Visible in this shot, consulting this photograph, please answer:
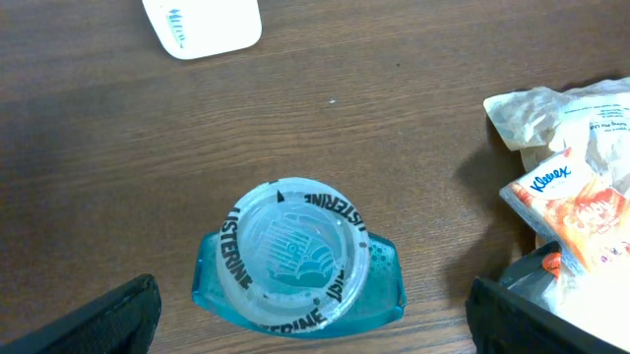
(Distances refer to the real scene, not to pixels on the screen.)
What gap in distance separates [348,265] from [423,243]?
0.193 metres

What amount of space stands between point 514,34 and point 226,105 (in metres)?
0.286

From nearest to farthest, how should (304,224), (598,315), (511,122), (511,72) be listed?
(304,224) < (598,315) < (511,122) < (511,72)

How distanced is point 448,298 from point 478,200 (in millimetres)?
80

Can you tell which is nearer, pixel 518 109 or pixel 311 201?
pixel 311 201

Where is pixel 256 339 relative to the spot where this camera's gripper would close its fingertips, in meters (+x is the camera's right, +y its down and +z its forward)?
(-0.037, 0.075, 0.118)

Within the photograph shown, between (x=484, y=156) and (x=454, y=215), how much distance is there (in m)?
0.060

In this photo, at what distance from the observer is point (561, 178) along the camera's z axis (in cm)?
21.1

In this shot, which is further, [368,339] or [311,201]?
[368,339]

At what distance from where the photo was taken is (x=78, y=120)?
27.7 cm

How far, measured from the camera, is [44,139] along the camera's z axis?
27.0 cm

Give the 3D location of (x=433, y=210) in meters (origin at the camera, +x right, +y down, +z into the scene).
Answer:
(0.093, 0.027, 0.245)

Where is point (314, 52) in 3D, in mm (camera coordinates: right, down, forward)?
(2, -118, 303)

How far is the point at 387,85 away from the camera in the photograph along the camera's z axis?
28.9 cm

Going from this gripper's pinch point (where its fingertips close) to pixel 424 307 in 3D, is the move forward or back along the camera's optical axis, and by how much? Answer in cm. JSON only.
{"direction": "forward", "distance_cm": 12.5}

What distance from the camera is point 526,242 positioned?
0.236 m

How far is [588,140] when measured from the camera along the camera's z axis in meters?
0.229

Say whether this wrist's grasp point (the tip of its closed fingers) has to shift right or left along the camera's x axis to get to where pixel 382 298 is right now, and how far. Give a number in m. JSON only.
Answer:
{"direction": "right", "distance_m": 0.021}

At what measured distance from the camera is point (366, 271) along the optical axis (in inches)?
2.43

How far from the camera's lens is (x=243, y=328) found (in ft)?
0.706

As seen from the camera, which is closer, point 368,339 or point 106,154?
point 368,339

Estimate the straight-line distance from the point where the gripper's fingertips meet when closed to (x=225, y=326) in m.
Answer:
0.150

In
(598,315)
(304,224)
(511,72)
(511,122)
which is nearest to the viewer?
(304,224)

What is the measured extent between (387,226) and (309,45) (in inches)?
7.32

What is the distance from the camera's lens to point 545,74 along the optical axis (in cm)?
29.3

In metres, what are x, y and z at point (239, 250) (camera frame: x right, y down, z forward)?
(-0.014, 0.015, 0.062)

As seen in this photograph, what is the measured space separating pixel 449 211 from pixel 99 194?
0.901ft
